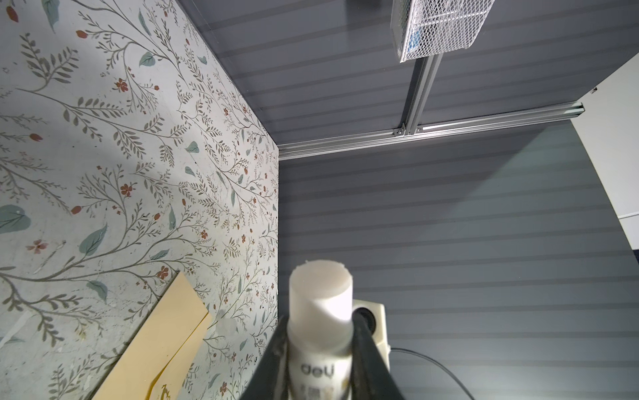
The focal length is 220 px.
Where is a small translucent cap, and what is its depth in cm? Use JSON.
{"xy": [320, 282], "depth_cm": 7.7}
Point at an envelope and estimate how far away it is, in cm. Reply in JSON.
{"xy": [147, 375], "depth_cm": 25.3}
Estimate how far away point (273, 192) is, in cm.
70.7
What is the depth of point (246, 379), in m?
0.456
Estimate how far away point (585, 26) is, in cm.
45.5
